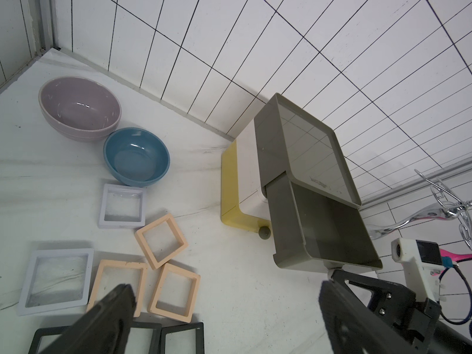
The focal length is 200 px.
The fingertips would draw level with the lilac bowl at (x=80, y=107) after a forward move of 33.9 cm.
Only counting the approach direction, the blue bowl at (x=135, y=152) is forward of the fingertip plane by 32.9 cm.
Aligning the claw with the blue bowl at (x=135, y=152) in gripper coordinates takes 17.5 cm left and 5.6 cm down.
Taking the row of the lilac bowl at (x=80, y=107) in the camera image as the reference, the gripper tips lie below it.
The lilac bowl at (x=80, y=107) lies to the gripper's left.
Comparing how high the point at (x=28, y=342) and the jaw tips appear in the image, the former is lower.
